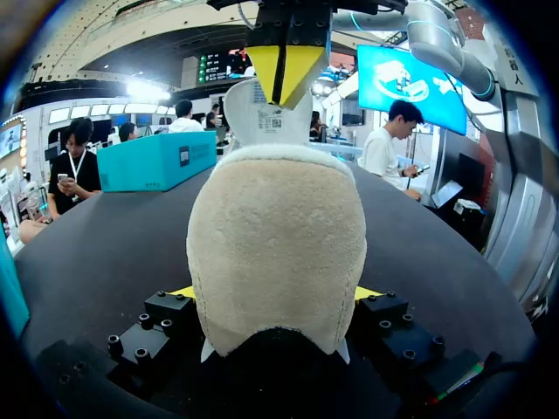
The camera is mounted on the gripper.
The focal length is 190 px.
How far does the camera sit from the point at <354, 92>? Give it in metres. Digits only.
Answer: 4.31
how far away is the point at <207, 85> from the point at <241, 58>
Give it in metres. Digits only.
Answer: 1.37
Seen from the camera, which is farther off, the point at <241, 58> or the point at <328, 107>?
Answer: point at <328, 107>
